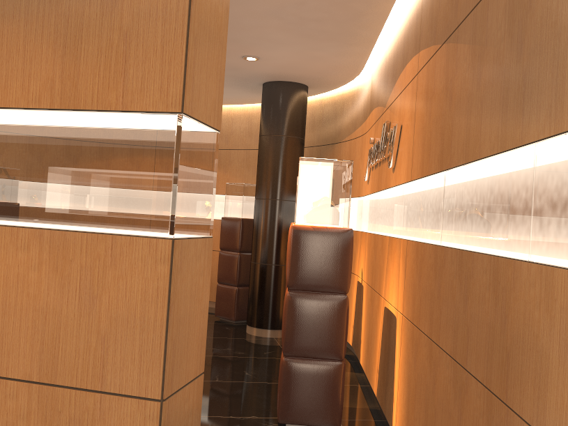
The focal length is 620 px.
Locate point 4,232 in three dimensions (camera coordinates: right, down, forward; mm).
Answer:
(-956, 67, 2083)

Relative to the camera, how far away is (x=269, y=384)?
5729 millimetres

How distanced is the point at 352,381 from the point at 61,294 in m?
4.50

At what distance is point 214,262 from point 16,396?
316 inches

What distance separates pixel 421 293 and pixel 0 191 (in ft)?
8.12

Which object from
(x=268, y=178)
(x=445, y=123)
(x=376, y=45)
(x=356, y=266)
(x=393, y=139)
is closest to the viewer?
(x=445, y=123)

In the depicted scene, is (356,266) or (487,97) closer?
(487,97)

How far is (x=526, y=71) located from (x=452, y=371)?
144cm

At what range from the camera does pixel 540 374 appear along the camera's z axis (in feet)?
6.39

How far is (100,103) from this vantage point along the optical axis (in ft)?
6.63

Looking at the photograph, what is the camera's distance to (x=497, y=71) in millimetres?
2546

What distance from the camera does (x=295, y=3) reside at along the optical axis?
5.08 meters

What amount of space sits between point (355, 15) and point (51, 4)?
365 centimetres

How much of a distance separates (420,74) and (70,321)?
9.83 feet

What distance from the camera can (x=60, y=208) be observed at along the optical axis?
2.05m

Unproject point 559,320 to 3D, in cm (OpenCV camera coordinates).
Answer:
(80, 31, 184)

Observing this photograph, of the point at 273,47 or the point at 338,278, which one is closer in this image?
the point at 338,278

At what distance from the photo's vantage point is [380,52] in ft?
21.2

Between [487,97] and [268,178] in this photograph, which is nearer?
[487,97]

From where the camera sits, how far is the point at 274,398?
530 centimetres

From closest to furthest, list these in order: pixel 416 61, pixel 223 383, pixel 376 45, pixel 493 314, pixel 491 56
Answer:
pixel 493 314 < pixel 491 56 < pixel 416 61 < pixel 223 383 < pixel 376 45

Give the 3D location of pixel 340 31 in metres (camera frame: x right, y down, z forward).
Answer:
(0.52, -1.69, 5.74)

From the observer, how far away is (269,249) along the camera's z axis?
314 inches
